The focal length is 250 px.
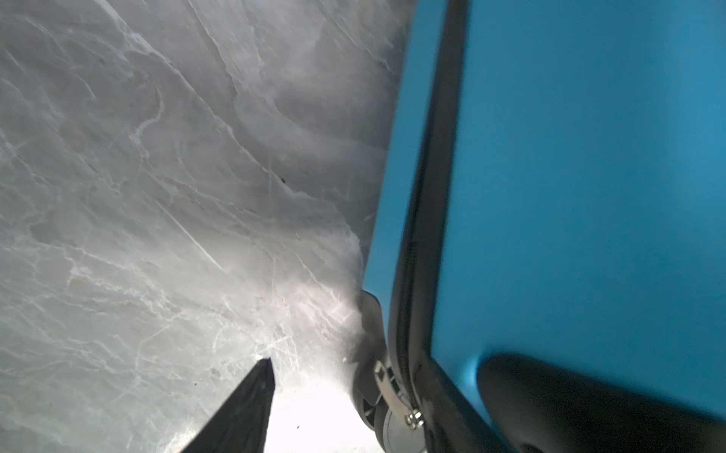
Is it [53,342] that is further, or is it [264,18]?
[264,18]

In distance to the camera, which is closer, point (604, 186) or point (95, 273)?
point (604, 186)

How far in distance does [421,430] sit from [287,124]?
0.811 ft

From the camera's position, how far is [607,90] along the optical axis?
0.068m

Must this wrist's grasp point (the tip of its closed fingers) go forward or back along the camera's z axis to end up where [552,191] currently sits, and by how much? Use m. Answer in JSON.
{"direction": "back", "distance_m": 0.020}

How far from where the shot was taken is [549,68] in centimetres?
7.9

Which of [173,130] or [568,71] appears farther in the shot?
[173,130]

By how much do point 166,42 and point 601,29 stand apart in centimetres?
25.0

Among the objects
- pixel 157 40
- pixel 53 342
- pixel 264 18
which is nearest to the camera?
pixel 53 342

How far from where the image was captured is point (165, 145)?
0.602ft

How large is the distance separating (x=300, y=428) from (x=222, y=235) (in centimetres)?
15.3

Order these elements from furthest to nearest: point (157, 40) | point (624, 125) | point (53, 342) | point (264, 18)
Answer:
1. point (264, 18)
2. point (157, 40)
3. point (53, 342)
4. point (624, 125)

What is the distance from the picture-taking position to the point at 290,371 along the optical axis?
20.0cm

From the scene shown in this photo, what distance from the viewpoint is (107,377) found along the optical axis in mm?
161

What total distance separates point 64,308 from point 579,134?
265 mm

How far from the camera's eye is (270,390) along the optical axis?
93mm

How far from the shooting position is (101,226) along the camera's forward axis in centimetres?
16.7

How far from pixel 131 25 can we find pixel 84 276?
0.168 metres

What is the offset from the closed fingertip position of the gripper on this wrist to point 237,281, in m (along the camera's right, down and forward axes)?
(-0.084, -0.013, 0.098)

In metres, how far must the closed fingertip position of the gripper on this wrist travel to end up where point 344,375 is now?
0.138

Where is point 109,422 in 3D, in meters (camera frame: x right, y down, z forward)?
(-0.151, 0.115, 0.160)

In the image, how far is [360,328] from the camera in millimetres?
223

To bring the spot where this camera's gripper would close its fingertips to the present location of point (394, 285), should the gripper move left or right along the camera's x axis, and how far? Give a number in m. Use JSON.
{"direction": "right", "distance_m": 0.022}

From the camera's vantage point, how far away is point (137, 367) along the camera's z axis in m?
0.167

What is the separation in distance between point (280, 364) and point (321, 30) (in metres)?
0.274

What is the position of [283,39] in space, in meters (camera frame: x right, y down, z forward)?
(-0.058, -0.154, 0.221)

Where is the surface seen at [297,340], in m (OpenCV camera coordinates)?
(-0.043, 0.084, 0.204)
